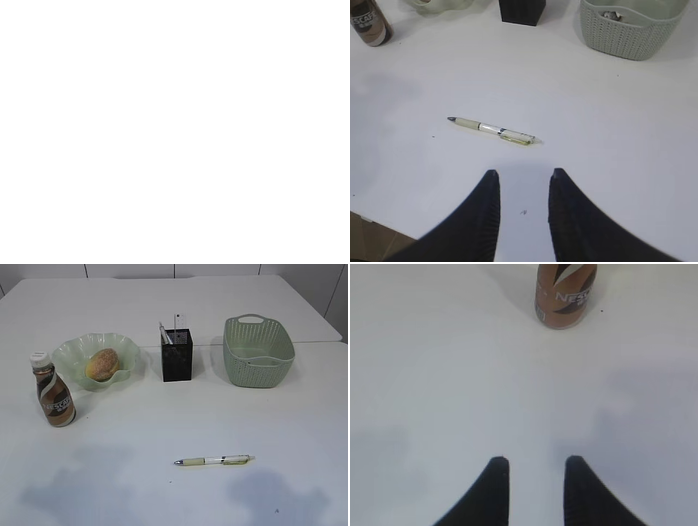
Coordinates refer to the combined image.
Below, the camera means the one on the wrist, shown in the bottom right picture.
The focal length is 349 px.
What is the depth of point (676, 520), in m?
0.330
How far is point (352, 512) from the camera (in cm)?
31.8
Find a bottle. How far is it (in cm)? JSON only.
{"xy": [566, 287], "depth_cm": 33.4}
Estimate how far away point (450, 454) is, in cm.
34.2
